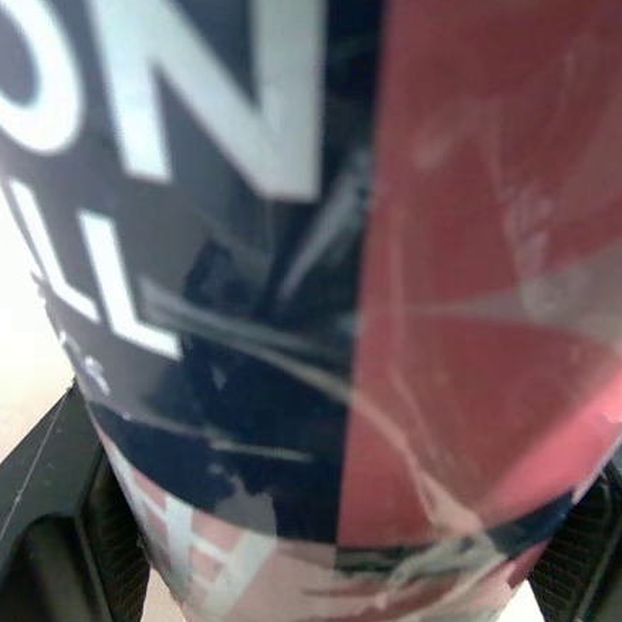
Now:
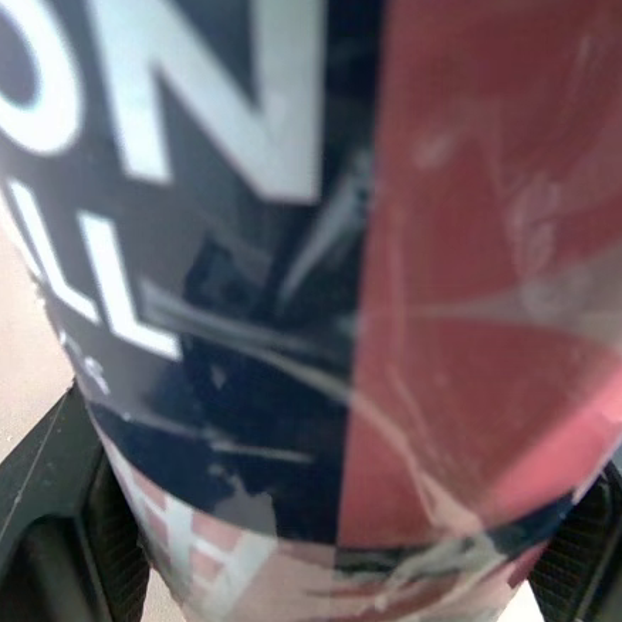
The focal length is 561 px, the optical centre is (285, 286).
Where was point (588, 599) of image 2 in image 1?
on the gripper
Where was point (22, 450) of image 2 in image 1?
on the gripper
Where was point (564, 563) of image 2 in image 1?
on the gripper
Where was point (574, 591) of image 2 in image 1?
on the gripper
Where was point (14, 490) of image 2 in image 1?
on the gripper
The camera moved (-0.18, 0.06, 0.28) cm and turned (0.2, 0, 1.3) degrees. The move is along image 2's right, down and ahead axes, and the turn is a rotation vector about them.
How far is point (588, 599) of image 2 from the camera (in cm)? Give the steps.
Match in image 1: it moves with the camera, so can't triangulate
Depth by eye ≈ 6.6 cm
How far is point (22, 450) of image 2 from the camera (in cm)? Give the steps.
Match in image 1: it moves with the camera, so can't triangulate
Depth by eye ≈ 6.7 cm
